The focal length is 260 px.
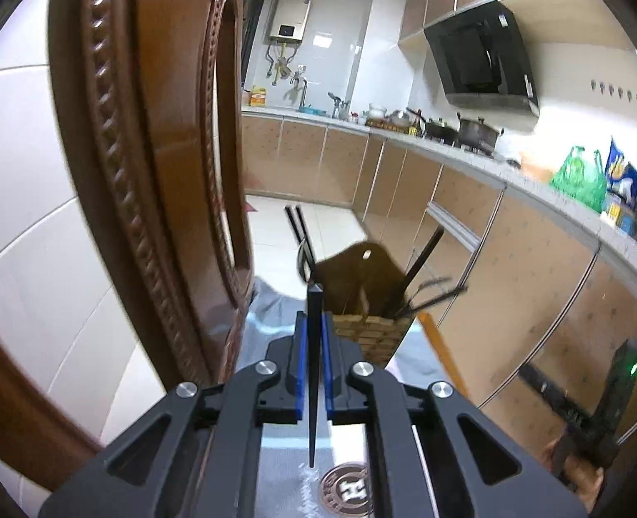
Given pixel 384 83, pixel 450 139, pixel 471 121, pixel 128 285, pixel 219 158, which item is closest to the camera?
pixel 128 285

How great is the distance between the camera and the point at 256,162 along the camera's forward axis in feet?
6.78

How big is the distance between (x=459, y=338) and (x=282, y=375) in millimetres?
935

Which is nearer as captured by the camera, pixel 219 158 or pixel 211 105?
pixel 211 105

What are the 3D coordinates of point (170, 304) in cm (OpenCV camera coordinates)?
(-9.8, 3.1, 14.9)

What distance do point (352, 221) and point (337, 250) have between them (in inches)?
22.55

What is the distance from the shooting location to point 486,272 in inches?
28.41

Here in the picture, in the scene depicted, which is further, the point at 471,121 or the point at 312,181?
the point at 312,181

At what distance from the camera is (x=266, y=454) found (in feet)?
0.80

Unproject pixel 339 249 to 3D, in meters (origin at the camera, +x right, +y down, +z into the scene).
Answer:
(0.139, -0.061, 1.655)

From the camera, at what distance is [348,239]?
180.4 centimetres

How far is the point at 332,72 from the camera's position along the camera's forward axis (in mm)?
2034

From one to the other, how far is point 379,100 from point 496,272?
6.489 ft

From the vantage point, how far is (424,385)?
360 millimetres

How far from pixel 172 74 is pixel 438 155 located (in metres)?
1.18

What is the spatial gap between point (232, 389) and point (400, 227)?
141.1 cm

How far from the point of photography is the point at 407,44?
5.172 feet

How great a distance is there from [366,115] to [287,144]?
759 mm

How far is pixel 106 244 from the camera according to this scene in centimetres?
10.2

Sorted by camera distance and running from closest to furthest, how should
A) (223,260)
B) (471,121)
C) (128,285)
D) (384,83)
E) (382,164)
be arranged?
(128,285) < (223,260) < (471,121) < (382,164) < (384,83)

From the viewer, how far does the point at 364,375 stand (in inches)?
2.94

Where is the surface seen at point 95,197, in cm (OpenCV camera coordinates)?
(-10.8, -2.9, 8.7)

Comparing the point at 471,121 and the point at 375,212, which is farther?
the point at 375,212
